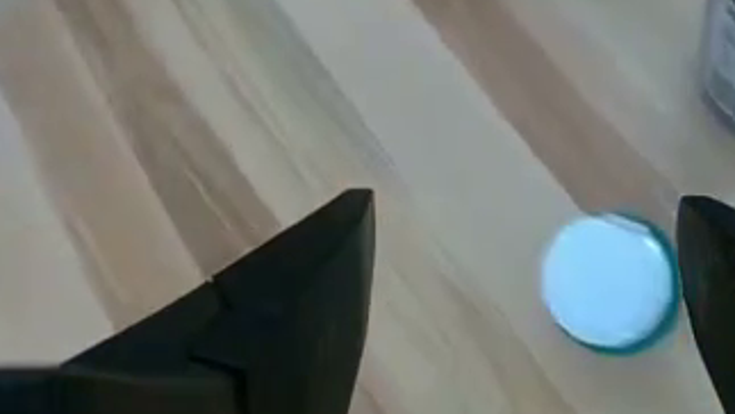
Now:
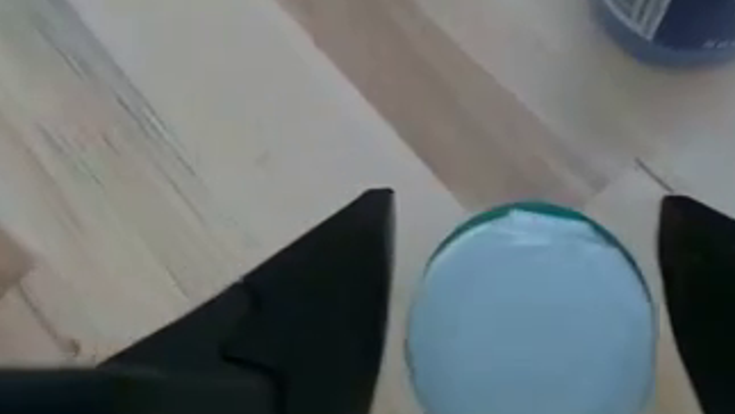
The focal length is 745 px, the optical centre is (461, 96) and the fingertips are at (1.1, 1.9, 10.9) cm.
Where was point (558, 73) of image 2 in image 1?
[667, 134]
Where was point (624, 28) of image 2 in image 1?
[721, 111]
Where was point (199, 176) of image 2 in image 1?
[410, 194]
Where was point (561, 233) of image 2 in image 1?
[633, 229]
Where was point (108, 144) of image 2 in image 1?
[349, 167]
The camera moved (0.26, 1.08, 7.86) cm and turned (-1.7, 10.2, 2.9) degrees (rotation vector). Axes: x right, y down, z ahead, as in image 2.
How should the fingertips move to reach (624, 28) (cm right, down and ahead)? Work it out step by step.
Match in image 1: (721, 111)
Lens distortion: small
With the camera's turn undone = (721, 111) rotated by (1.7, -10.2, -2.9) degrees = (579, 79)
Disparity in y = 79 - 28 = 51 px
Pixels from centre = 79 - 96 = -17 px
Depth = (focal length * move down - pixels from centre * move ahead) / disparity = (745 * 1.08 - (-17) * 7.86) / 51 = (804.6 - (-133.62)) / 51 = 938.22 / 51 = 18.4 cm
Right of the camera = (x - centre x) * depth / focal length = (624 - 461) * 18.4 / 745 = 4.0 cm
Down from the camera = (y - centre y) * depth / focal length = (28 - 96) * 18.4 / 745 = -1.7 cm
Offset = (right, down, depth) - fingertips = (4.0, -1.7, 18.4) - (1.1, 1.9, 10.9) = (2.9, -3.6, 7.5) cm
Between the fingers? no
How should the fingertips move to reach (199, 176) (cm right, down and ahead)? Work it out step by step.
Match in image 1: (410, 194)
Lens distortion: small
With the camera's turn undone = (410, 194) rotated by (1.7, -10.2, -2.9) degrees = (279, 180)
Disparity in x = 279 - 199 = 80 px
Pixels from centre = 279 - 461 = -182 px
Depth = (focal length * move right - pixels from centre * move ahead) / disparity = (745 * 0.26 - (-182) * 7.86) / 80 = (193.7 - (-1430.52)) / 80 = 1624.22 / 80 = 20.3 cm
Right of the camera = (x - centre x) * depth / focal length = (199 - 461) * 20.3 / 745 = -7.1 cm
Down from the camera = (y - centre y) * depth / focal length = (176 - 96) * 20.3 / 745 = 2.2 cm
Offset = (right, down, depth) - fingertips = (-7.1, 2.2, 20.3) - (1.1, 1.9, 10.9) = (-8.2, 0.3, 9.4) cm
Between the fingers? no
